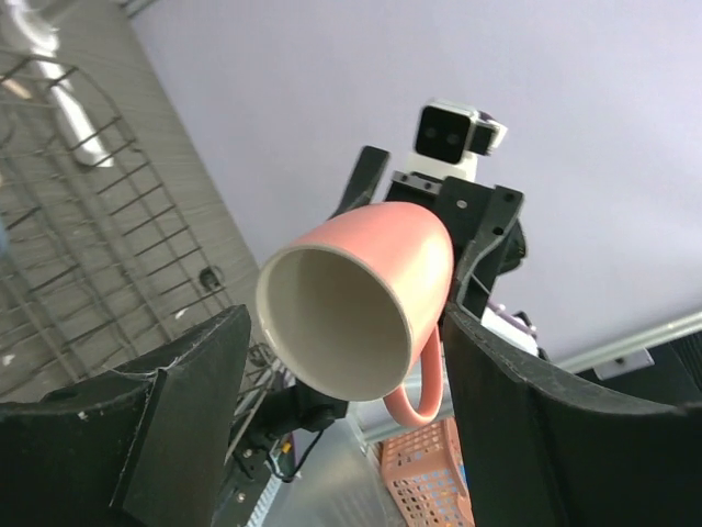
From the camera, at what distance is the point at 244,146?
861 millimetres

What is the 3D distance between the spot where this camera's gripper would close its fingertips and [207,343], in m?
0.06

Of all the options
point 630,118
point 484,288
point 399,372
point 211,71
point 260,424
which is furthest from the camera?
point 211,71

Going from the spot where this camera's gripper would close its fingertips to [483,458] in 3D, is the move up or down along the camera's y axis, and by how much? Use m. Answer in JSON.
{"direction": "down", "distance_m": 0.030}

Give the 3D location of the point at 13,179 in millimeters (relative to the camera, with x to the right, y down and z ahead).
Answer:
(-347, -88, 436)

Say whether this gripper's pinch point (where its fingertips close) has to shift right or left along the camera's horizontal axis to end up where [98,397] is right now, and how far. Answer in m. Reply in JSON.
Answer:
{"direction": "left", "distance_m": 0.038}

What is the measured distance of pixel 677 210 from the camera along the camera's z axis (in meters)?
0.76

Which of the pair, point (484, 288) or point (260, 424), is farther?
point (260, 424)

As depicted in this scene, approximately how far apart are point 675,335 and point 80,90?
1.08 m

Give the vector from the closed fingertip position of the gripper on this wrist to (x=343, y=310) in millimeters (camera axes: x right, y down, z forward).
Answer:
(-2, 7, 82)

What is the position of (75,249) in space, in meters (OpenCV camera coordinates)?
(-0.305, -0.017, 0.470)

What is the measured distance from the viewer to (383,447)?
1.03 metres

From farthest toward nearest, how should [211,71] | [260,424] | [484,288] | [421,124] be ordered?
[211,71] > [260,424] > [421,124] > [484,288]

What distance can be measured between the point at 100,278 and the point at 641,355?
998 mm

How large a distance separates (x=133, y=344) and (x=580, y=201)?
2.500 ft

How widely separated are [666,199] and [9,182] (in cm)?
96.7

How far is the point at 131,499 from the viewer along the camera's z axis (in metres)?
0.07

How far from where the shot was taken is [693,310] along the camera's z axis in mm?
791

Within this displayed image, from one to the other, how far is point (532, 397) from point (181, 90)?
94.2 cm

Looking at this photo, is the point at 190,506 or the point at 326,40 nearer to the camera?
the point at 190,506

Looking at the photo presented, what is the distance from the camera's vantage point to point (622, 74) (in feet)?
2.38

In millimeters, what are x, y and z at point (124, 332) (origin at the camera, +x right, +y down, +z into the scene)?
(-257, 76, 483)

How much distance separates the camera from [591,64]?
72.9 cm

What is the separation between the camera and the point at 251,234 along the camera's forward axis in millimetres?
899

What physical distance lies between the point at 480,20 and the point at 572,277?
496 mm

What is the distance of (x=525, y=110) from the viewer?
2.506 feet

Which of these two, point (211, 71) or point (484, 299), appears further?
point (211, 71)
